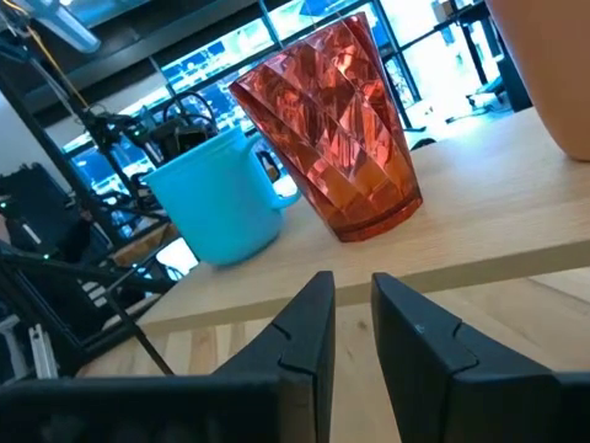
Find the distance between the spot at [157, 58] and the camera. Use millimeters. No need to be exact. Digits only. 4533
Find the distance between the spot at [584, 144] and the camera. Use millimeters. No need to be exact. Digits only. 177
Find the distance between the spot at [580, 267] and the camera. Use millimeters. No need to be exact. Digits only. 142
Find the distance between the spot at [407, 182] and the camera. Use millimeters. No need to be exact. Digits only. 227
